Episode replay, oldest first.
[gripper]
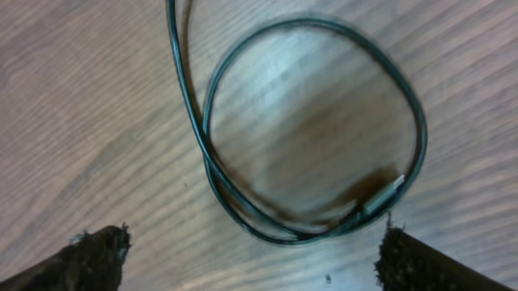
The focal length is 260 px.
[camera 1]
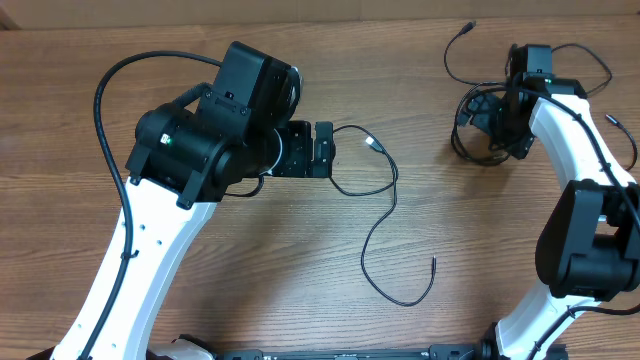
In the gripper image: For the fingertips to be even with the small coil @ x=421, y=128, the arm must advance 0.064 m.
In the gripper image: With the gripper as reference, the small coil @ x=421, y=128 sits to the right.
